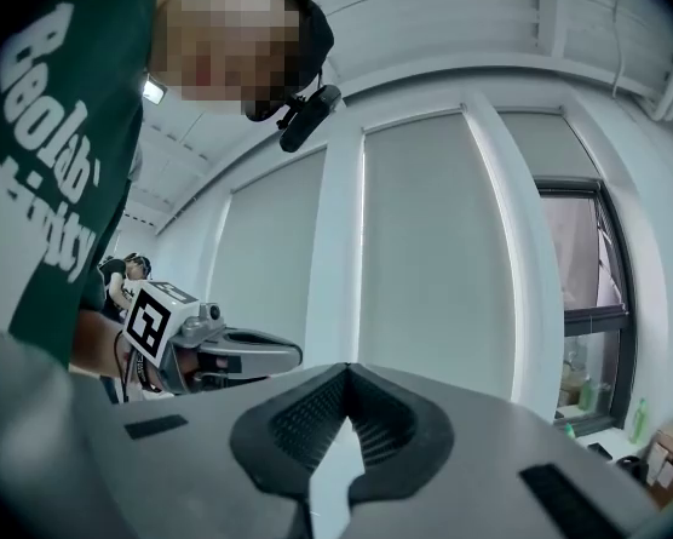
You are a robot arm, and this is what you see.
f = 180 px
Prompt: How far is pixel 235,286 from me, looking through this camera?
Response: Approx. 139.9cm

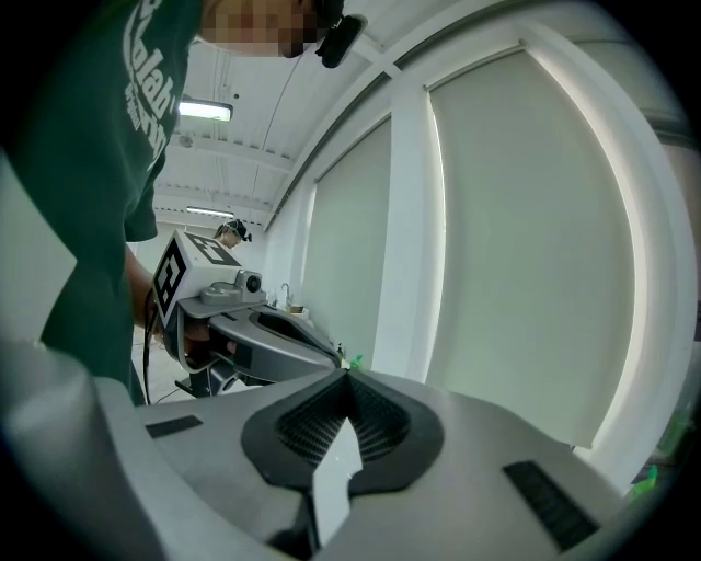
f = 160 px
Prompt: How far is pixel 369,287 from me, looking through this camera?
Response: Approx. 96.6cm

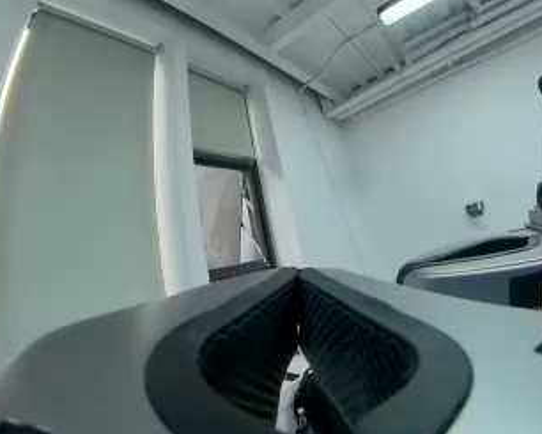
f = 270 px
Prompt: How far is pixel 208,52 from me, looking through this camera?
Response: Approx. 147.9cm

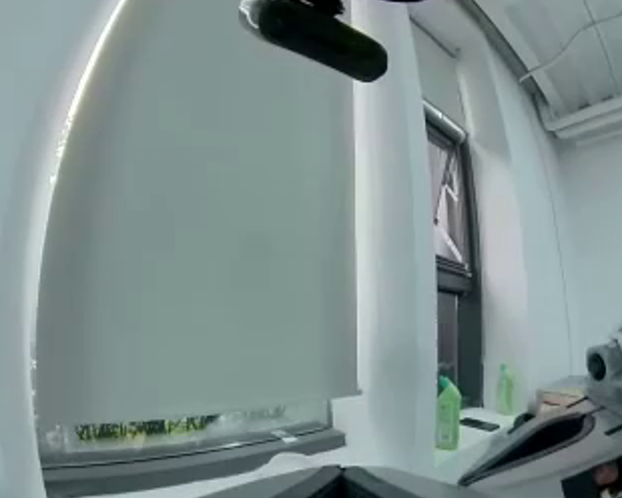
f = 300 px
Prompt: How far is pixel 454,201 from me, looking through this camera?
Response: Approx. 146.4cm

